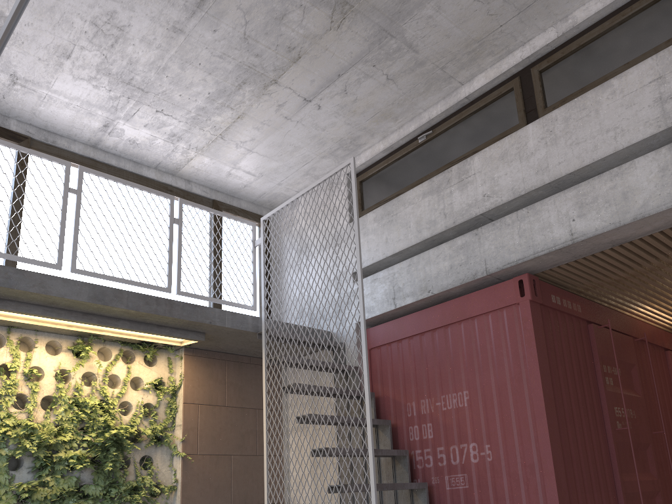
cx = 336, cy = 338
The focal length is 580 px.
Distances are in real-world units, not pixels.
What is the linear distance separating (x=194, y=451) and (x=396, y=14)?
4.26 metres

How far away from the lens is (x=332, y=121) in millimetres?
5704

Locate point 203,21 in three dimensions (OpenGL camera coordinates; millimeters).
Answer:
(-1028, 2456, -4453)

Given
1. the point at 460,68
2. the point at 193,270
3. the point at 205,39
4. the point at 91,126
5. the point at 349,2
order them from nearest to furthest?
the point at 349,2 < the point at 205,39 < the point at 460,68 < the point at 91,126 < the point at 193,270

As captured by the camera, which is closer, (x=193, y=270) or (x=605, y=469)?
(x=605, y=469)

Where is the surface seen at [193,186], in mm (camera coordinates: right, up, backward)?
(-1647, 1754, -6640)

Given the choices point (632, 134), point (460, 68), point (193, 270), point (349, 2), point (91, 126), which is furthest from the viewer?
point (193, 270)

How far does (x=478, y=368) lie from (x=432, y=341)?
1.86ft

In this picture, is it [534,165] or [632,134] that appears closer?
[632,134]

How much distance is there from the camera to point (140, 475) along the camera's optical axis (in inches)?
215

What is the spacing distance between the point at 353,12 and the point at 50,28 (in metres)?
2.34

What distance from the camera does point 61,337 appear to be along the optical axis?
17.3 ft

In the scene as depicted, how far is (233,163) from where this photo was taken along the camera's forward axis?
6323 mm

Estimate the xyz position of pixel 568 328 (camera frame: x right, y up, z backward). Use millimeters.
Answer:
(2019, 89, -4994)

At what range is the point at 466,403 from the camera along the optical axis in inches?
193

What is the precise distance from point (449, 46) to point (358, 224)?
173 centimetres

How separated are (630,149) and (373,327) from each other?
108 inches

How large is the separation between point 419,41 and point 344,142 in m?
1.48

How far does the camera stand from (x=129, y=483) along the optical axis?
5298 millimetres

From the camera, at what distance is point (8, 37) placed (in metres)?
1.70

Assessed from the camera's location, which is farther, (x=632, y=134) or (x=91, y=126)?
(x=91, y=126)

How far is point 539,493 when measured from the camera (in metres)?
4.31

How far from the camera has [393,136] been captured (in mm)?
5914
